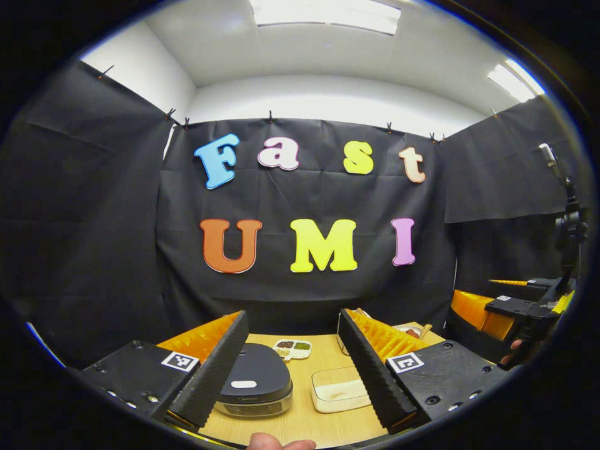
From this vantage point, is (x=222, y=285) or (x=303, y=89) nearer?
(x=222, y=285)

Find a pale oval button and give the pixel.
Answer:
(244,384)

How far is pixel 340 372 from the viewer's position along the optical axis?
438 millimetres

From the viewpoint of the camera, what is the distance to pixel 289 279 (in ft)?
2.98

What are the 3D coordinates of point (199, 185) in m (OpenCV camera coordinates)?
(-0.525, -0.236, 0.931)

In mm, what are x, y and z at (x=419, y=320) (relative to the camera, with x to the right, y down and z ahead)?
(628, 571, 799)

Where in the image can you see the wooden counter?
[302,419]

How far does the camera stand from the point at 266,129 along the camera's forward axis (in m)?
1.02

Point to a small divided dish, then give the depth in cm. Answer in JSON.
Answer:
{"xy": [292, 349], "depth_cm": 59.5}

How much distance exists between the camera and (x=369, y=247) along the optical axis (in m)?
0.95

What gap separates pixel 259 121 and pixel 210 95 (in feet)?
1.90

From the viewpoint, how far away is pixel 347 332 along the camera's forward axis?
120 millimetres

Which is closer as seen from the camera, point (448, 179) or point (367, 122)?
point (448, 179)

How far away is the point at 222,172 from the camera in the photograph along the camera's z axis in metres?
0.95

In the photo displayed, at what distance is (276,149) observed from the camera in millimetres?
996

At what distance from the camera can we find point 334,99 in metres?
1.21

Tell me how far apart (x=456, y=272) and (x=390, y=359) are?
1.14 m

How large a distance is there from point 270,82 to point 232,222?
4.160 ft

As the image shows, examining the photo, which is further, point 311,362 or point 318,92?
point 318,92

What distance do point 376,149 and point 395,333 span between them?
1.17 metres
